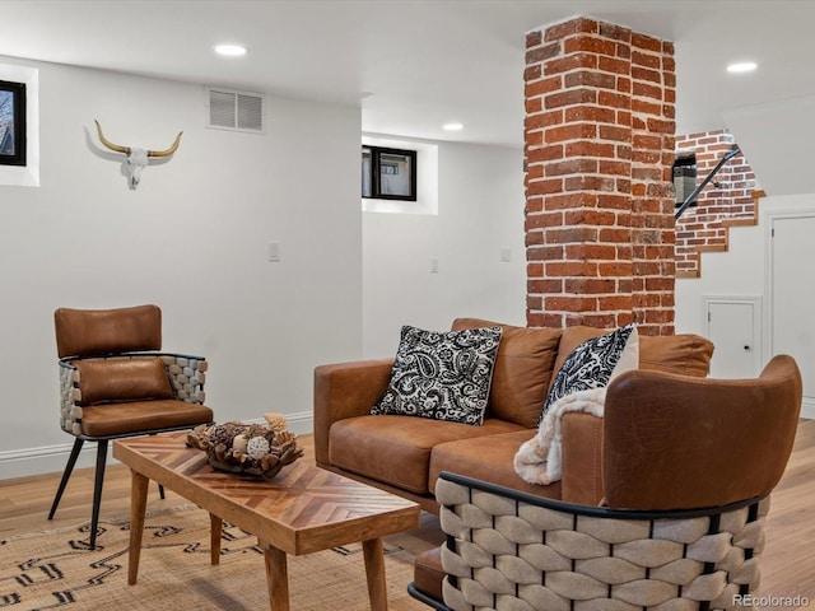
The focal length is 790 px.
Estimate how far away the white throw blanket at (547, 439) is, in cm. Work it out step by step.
Edges: (599, 387), (532, 484)
Physical span ≈ 35.6 cm
Apparent span = √((599 − 532)² + (484 − 387)²) = 118 px
Depth = focal length × physical span ÷ apparent span = 790 × 35.6 ÷ 118 = 238.3 cm
